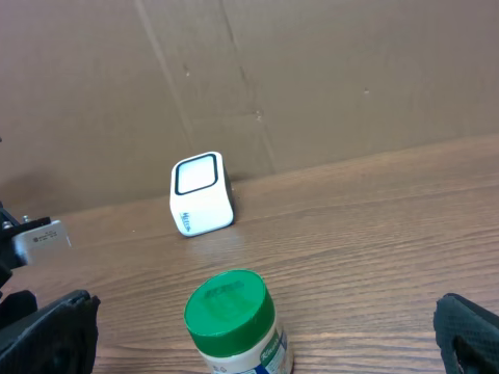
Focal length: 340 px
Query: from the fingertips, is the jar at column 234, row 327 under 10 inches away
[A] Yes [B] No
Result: A
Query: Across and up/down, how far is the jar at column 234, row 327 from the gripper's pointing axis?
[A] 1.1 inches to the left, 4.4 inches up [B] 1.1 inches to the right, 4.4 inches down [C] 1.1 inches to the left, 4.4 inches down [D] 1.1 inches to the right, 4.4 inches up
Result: C
